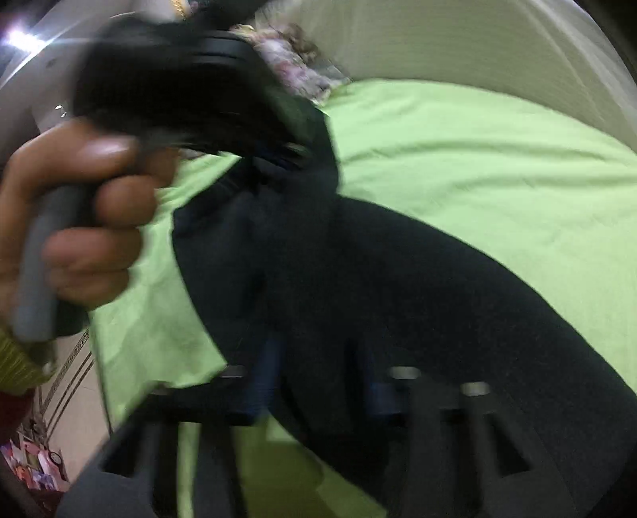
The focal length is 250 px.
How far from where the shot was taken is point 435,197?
180 millimetres

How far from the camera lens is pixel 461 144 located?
0.702ft

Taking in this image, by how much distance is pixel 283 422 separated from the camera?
11.3cm

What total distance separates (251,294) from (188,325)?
0.065 meters

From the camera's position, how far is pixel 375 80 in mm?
381

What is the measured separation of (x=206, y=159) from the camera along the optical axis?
0.380m

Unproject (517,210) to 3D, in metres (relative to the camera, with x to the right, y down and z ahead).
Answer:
(0.164, -0.043, 0.147)

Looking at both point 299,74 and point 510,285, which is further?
point 299,74

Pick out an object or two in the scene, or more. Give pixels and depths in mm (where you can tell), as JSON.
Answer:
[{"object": "pants", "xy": [377, 279]}, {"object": "sheet", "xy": [477, 150], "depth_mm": 202}]

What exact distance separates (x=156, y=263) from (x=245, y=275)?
14.4 cm

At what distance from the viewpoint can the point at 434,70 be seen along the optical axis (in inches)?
12.85

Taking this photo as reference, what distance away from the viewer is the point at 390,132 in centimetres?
26.2

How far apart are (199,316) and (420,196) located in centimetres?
20.2

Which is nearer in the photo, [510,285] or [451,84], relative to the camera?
[510,285]

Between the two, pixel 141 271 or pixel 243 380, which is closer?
pixel 243 380

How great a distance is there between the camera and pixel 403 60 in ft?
1.143

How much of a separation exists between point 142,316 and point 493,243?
0.302 metres

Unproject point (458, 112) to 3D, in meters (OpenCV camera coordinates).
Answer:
(0.197, -0.208, 0.251)
